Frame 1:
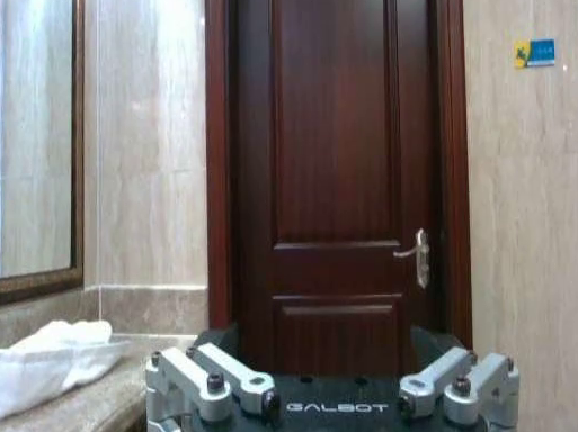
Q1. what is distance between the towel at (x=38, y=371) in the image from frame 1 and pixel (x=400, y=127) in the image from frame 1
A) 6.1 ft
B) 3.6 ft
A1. B)

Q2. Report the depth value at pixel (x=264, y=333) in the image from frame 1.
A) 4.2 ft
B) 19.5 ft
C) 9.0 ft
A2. A)

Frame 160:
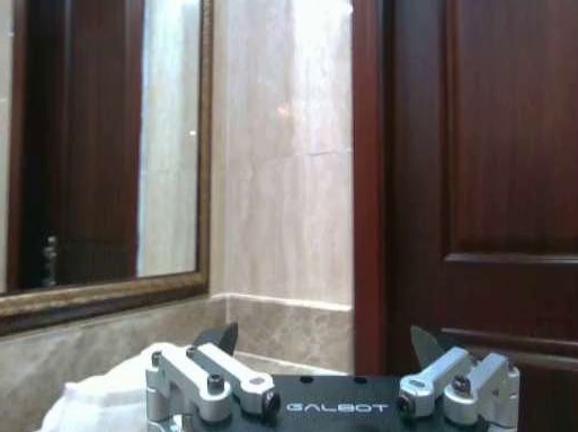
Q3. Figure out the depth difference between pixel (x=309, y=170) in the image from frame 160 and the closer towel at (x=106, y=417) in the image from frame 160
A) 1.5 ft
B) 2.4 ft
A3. A)

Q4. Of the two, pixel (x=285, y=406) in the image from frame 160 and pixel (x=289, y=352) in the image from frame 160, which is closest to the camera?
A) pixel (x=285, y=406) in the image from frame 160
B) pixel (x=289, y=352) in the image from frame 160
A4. A)

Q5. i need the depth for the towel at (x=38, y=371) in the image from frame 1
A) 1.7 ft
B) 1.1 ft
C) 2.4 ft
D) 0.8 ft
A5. C)

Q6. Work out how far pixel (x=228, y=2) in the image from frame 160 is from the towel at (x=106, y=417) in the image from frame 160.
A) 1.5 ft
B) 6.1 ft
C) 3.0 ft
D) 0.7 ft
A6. C)

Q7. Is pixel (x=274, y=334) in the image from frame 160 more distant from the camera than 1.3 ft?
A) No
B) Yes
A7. B)

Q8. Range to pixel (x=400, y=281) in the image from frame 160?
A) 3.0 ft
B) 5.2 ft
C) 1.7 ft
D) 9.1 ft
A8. A)

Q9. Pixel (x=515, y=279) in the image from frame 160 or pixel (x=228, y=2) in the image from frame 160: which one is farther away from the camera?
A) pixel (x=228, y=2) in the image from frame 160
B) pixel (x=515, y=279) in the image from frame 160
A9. A)

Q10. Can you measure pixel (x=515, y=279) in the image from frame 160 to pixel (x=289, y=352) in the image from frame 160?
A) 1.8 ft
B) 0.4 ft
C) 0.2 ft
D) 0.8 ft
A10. A)

